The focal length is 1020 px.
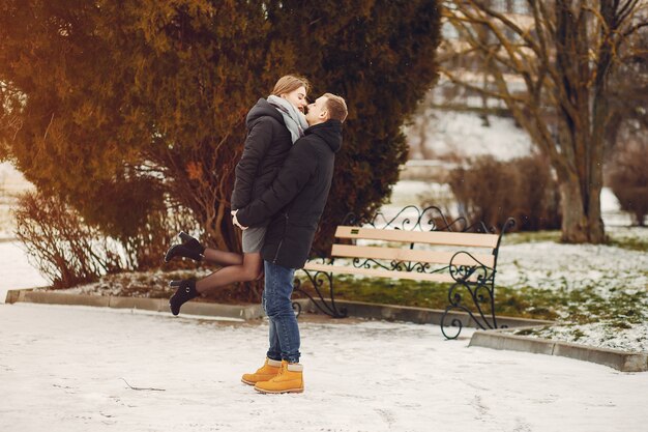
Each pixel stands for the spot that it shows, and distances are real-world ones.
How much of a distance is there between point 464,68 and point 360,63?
14479mm

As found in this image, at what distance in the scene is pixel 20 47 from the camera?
32.1 feet

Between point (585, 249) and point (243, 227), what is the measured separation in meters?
12.6

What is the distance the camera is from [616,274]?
14.2m

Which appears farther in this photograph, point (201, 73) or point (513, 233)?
point (513, 233)

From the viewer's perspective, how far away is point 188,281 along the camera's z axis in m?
6.97

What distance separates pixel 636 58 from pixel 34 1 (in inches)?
529

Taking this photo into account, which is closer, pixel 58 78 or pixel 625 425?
pixel 625 425

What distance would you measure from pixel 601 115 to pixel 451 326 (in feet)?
35.7

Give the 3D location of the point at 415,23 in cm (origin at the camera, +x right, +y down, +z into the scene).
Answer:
(100, -211, 1119)

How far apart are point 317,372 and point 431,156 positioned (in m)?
39.1

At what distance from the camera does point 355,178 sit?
11.1 meters

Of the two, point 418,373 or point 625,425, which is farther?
point 418,373

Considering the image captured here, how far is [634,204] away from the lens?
2495 centimetres

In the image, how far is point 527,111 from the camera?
2983 centimetres

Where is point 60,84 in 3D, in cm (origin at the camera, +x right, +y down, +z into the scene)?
(-252, -126, 976)

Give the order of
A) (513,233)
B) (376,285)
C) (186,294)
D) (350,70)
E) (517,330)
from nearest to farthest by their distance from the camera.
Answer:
(186,294), (517,330), (350,70), (376,285), (513,233)

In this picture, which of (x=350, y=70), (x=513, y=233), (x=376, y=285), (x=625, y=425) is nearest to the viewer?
(x=625, y=425)

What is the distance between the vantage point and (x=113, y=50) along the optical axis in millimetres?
9633

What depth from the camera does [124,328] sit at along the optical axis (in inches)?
367

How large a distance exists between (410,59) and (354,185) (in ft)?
4.94

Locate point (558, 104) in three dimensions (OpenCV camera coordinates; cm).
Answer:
(453, -216, 1973)

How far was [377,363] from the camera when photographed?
7.81 metres
